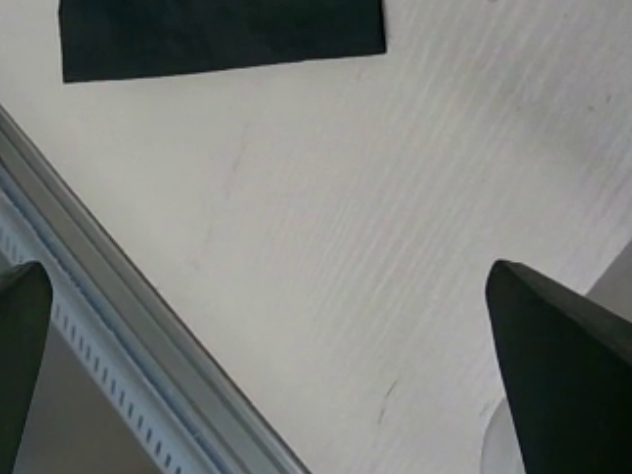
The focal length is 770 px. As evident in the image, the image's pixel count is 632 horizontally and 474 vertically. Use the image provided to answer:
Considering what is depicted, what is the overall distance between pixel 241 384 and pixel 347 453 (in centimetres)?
7.7

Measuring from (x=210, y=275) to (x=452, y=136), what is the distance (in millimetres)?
183

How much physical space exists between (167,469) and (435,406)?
25.4 cm

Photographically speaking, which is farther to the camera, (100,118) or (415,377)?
(100,118)

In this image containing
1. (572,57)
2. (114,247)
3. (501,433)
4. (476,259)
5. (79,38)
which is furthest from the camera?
(114,247)

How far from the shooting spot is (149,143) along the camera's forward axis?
1.349 feet

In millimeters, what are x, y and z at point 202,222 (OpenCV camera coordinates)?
(-60, -8, 400)

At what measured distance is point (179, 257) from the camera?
42.9cm

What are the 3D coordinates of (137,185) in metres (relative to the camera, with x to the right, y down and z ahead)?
(-0.103, -0.030, 0.435)

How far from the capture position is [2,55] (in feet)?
1.667

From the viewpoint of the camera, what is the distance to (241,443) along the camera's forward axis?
1.438 ft

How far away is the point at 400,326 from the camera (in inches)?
12.69

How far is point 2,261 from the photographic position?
0.613m

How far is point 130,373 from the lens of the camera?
0.507 m

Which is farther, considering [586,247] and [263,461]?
[263,461]

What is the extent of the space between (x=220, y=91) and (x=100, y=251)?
18.2 centimetres

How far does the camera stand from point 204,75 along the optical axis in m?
0.360

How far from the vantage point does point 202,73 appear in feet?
1.180

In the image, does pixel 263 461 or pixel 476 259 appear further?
pixel 263 461

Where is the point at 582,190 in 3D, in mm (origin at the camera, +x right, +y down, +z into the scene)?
(84, -15, 246)

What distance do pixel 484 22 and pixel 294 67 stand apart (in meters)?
0.093

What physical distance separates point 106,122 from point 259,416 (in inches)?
7.43

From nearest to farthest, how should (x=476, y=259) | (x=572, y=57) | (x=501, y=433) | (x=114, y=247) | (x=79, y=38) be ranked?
(x=501, y=433)
(x=572, y=57)
(x=476, y=259)
(x=79, y=38)
(x=114, y=247)
